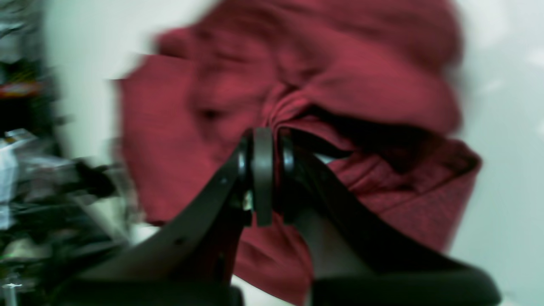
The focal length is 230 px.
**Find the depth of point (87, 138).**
Roughly 34.8cm.

